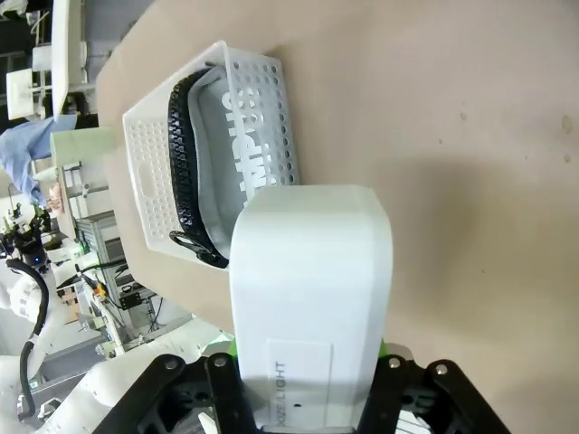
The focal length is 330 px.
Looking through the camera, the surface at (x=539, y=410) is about 18.8 cm away.
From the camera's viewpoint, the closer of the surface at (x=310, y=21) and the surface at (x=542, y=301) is the surface at (x=542, y=301).
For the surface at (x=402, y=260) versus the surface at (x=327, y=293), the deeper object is the surface at (x=402, y=260).
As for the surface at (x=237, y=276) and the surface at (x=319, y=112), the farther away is the surface at (x=319, y=112).
